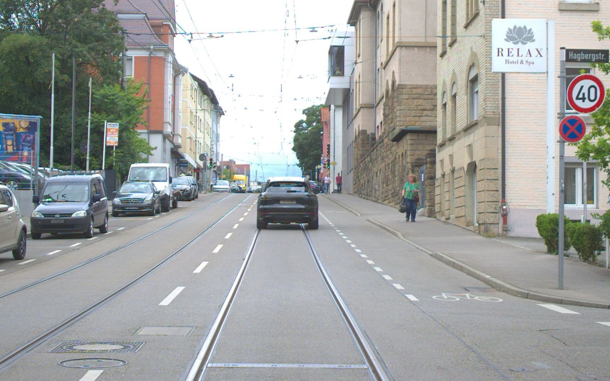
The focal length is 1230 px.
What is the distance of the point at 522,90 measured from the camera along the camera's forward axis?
114ft

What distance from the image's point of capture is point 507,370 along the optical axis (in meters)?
10.00

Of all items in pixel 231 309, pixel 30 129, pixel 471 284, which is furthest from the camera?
pixel 30 129

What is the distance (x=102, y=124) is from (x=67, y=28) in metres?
13.0

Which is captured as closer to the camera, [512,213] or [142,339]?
[142,339]

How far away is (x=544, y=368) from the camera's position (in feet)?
33.3

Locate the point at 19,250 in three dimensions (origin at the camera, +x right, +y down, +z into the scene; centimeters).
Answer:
(-555, 115, 2379)

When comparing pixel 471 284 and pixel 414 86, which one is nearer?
pixel 471 284

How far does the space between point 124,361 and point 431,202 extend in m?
42.7

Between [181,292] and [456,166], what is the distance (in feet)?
87.6

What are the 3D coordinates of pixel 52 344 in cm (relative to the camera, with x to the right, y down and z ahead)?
(-236, 143, 1146)

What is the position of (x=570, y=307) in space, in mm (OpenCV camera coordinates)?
(3665, 1604, 16975)

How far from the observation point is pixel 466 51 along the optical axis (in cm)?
4071

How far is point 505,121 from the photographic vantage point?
114ft

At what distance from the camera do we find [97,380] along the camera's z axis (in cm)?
941

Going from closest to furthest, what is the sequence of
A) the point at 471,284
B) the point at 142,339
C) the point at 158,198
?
the point at 142,339 < the point at 471,284 < the point at 158,198

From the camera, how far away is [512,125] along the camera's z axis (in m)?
34.8

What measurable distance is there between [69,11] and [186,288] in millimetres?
57177

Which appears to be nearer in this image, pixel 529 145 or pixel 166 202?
pixel 529 145

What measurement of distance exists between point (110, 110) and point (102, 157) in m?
5.11

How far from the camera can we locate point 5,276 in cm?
2051

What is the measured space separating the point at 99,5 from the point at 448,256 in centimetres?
5044

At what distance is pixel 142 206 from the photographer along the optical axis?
50.6 metres
